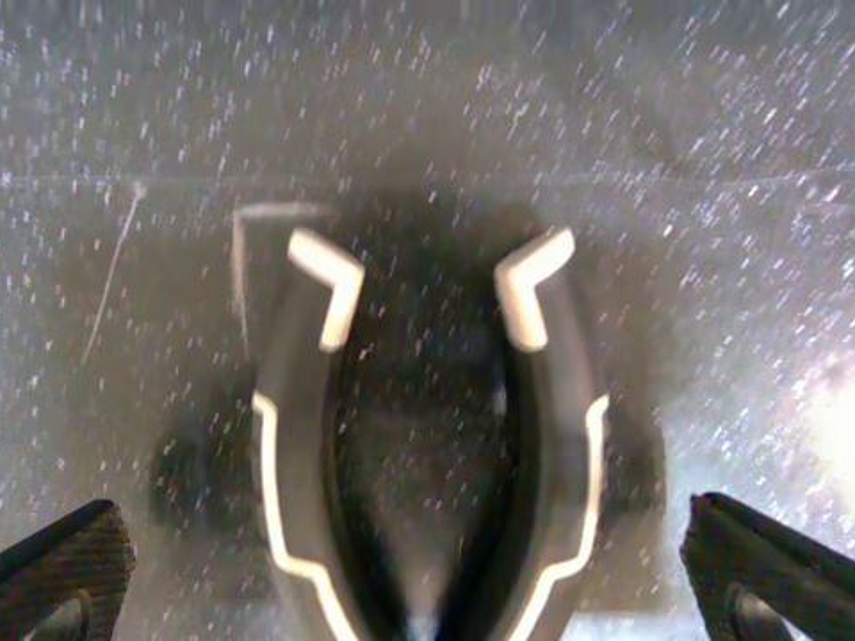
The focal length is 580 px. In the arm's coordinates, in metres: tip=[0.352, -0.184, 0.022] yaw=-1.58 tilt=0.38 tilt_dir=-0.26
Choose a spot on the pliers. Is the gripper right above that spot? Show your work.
Pliers: at (303, 446)
Spot straight below the gripper: (393, 511)
Gap right in the picture ≈ -0.014 m
Gap up in the picture ≈ 0.017 m
Picture right, in the arm's axes = (cos(yaw), sin(yaw)) = (cos(-1.58), sin(-1.58)) = (-0.009, -1.000)
Picture up, in the arm's axes = (-sin(yaw), cos(yaw)) = (1.000, -0.009)
Move = gap right × picture right + gap up × picture up = -0.014 × (-0.009, -1.000) + 0.017 × (1.000, -0.009) = (0.017, 0.014) m
New position = tip + move = (0.352, -0.184) + (0.017, 0.014) = (0.369, -0.170) m
Distance to move = √(0.017² + 0.014²) = 0.022 m
Lined up (within 0.02 m)? 0.022 ≥ 0.02, so no
